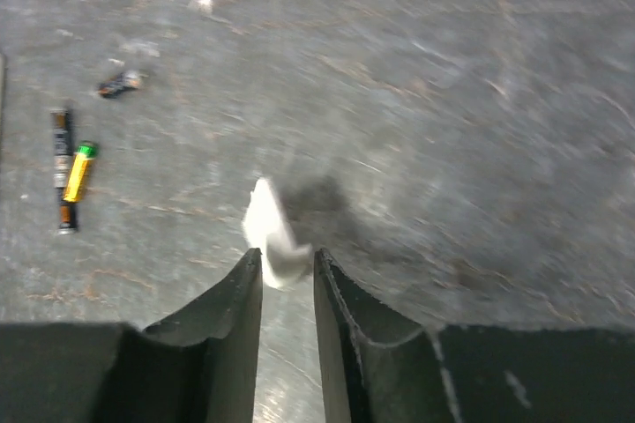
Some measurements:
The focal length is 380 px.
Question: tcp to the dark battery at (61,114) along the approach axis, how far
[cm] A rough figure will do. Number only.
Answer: 13

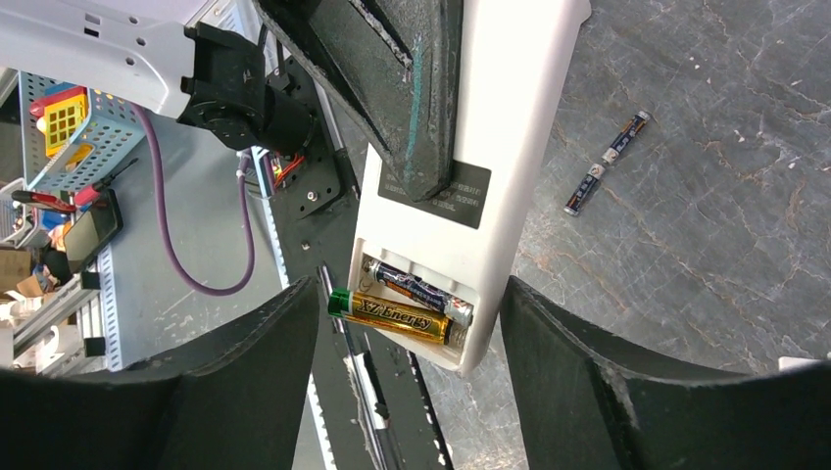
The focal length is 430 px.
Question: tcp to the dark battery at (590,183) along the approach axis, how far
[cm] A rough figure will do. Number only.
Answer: 15

